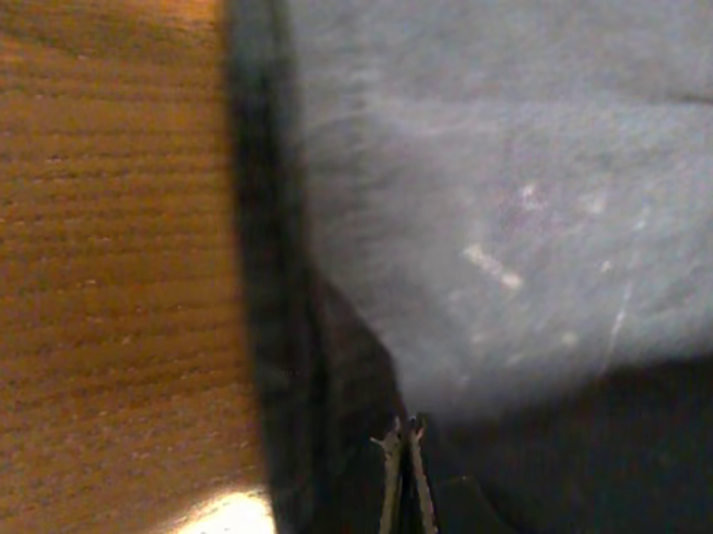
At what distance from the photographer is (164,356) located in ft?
0.286

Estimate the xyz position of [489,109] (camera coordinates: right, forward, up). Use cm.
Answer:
(3.4, 11.9, 4.0)

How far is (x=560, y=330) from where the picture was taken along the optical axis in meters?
0.134

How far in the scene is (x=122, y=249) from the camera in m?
0.084

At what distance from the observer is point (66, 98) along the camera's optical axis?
0.260 feet

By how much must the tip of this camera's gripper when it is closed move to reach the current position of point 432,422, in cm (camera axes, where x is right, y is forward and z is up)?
(0.9, 2.2, -0.4)

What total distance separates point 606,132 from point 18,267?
14.4 cm

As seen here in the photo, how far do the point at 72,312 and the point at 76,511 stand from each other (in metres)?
0.033

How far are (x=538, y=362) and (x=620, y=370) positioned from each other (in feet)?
0.108

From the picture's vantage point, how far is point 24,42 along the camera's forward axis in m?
0.077

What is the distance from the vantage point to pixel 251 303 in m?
0.095

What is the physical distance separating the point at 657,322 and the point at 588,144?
0.064 m

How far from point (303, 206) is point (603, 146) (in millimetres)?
94

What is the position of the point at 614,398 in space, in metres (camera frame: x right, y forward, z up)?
(0.080, 0.141, -0.041)

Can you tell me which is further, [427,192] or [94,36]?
[427,192]

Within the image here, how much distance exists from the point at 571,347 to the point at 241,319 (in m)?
0.095

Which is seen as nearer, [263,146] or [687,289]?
[263,146]

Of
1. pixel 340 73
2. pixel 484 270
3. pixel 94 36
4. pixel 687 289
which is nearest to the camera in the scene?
pixel 94 36

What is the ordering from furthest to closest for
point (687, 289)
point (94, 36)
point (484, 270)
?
point (687, 289) → point (484, 270) → point (94, 36)

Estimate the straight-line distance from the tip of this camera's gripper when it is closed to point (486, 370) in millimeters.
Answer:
39

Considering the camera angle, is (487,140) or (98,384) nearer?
(98,384)

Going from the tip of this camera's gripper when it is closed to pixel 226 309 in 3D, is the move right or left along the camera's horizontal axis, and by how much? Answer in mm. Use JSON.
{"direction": "left", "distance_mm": 33}

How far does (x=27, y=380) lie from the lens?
0.079 meters

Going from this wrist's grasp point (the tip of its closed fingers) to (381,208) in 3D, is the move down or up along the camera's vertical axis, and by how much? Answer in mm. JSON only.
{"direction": "up", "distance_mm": 47}

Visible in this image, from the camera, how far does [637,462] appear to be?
0.472ft

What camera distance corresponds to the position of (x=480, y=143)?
0.118 m

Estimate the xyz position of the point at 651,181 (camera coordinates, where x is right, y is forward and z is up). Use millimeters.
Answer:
(95, 146, 28)
